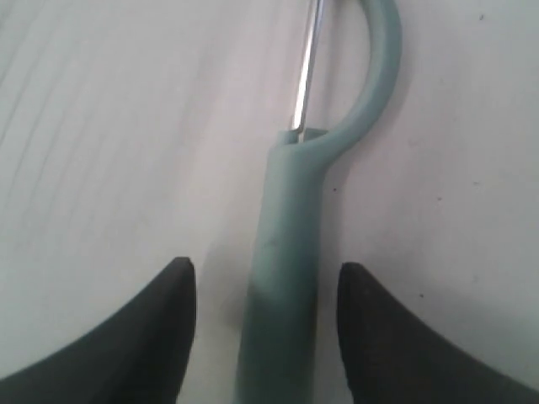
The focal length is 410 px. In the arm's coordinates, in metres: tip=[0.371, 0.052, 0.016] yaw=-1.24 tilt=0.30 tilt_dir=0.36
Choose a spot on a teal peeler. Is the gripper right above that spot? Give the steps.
Teal peeler: pixel (291, 252)
Spot straight below the gripper: (266, 295)
Error right in the picture: about 0.008 m
Error up in the picture: about 0.013 m
Picture right, in the arm's axes = (cos(yaw), sin(yaw)) = (cos(-1.24), sin(-1.24)) = (0.325, -0.946)
Picture up, in the arm's axes = (-sin(yaw), cos(yaw)) = (0.946, 0.325)
Move = error right * picture right + error up * picture up = 0.008 * (0.325, -0.946) + 0.013 * (0.946, 0.325) = (0.015, -0.003) m
New position = tip + move = (0.371, 0.052) + (0.015, -0.003) = (0.386, 0.049) m
Length of the move = sqrt(0.015^2 + (-0.003)^2) = 0.015 m
Lined up (within 0.02 m)? 0.015 < 0.02, so yes
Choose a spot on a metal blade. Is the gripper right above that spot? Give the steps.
Metal blade: pixel (303, 76)
Spot straight below the gripper: (266, 295)
Error right in the picture: about 0.011 m
Error up in the picture: about 0.065 m
Picture right, in the arm's axes = (cos(yaw), sin(yaw)) = (cos(-1.24), sin(-1.24)) = (0.325, -0.946)
Picture up, in the arm's axes = (-sin(yaw), cos(yaw)) = (0.946, 0.325)
Move = error right * picture right + error up * picture up = 0.011 * (0.325, -0.946) + 0.065 * (0.946, 0.325) = (0.065, 0.011) m
New position = tip + move = (0.371, 0.052) + (0.065, 0.011) = (0.436, 0.063) m
Length of the move = sqrt(0.065^2 + 0.011^2) = 0.066 m
Lined up (within 0.02 m)? 0.066 >= 0.02, so no
